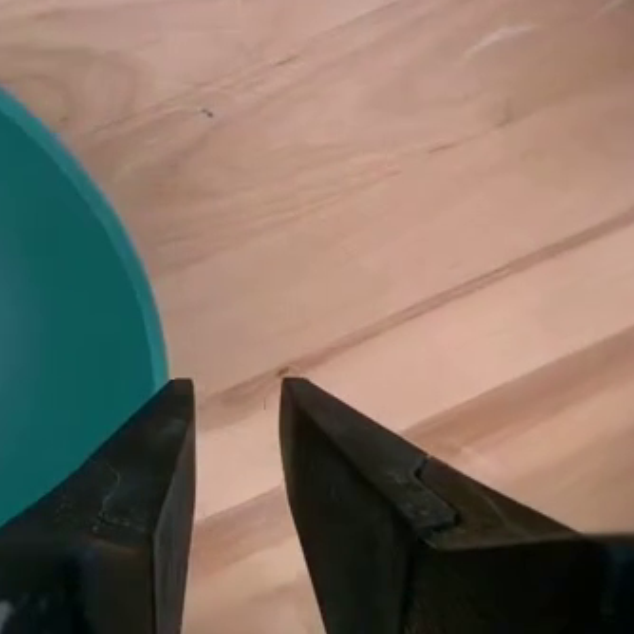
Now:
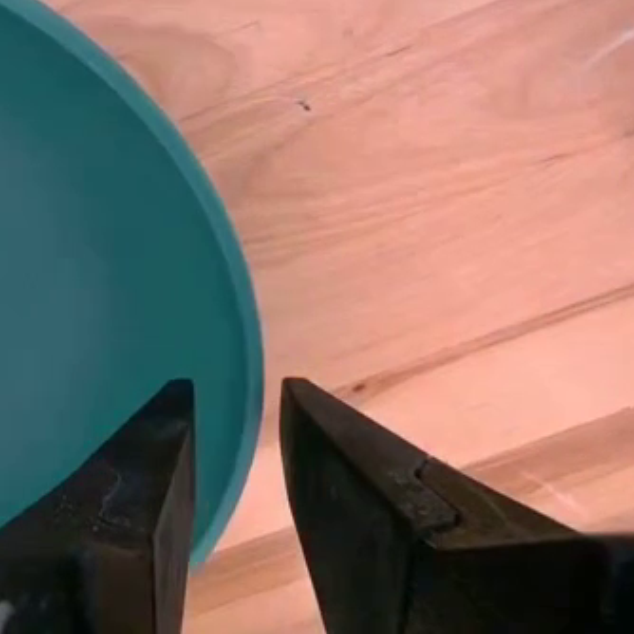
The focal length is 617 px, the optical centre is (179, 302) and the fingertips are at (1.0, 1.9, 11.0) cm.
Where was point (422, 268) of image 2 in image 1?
[335, 255]
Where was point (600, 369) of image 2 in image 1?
[504, 336]
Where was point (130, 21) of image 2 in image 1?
[37, 45]
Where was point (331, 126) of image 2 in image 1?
[234, 130]
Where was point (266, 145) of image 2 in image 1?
[176, 150]
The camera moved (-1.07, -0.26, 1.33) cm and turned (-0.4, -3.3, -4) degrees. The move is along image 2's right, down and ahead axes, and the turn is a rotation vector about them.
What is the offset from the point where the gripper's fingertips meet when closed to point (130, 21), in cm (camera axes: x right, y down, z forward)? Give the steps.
Match in image 1: (37, 45)
Lens distortion: small
With the camera's turn undone = (37, 45) rotated by (0.4, 3.3, 4) degrees = (92, 35)
Shift in x = 92 − 130 = -38 px
Pixels from centre = 92 − 179 = -87 px
Depth = (focal length × move right − pixels from centre × move ahead) / shift = (617 × (-1.07) − (-87) × 1.33) / (-38) = (-660.19 − (-115.71)) / (-38) = -544.48 / (-38) = 14.3 cm
Right of the camera = (x − centre x) × depth / focal length = (130 − 179) × 14.3 / 617 = -1.1 cm
Down from the camera = (y − centre y) × depth / focal length = (21 − 302) × 14.3 / 617 = -6.5 cm
Offset = (right, down, depth) − fingertips = (-1.1, -6.5, 14.3) − (1.0, 1.9, 11.0) = (-2.1, -8.4, 3.3) cm
If I closed now, would that point be between the fingertips? no
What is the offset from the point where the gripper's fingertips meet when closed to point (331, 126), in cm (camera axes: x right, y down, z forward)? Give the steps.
Match in image 1: (234, 130)
Lens distortion: small
With the camera's turn undone = (234, 130) rotated by (0.4, 3.3, 4) degrees = (282, 130)
Shift in x = 282 − 331 = -49 px
Pixels from centre = 282 − 179 = 103 px
Depth = (focal length × move right − pixels from centre × move ahead) / shift = (617 × (-1.07) − 103 × 1.33) / (-49) = (-660.19 − 136.99) / (-49) = -797.18 / (-49) = 16.3 cm
Right of the camera = (x − centre x) × depth / focal length = (331 − 179) × 16.3 / 617 = 4.0 cm
Down from the camera = (y − centre y) × depth / focal length = (126 − 302) × 16.3 / 617 = -4.6 cm
Offset = (right, down, depth) − fingertips = (4.0, -4.6, 16.3) − (1.0, 1.9, 11.0) = (3.0, -6.5, 5.3) cm
If I closed now, would that point be between the fingertips? no
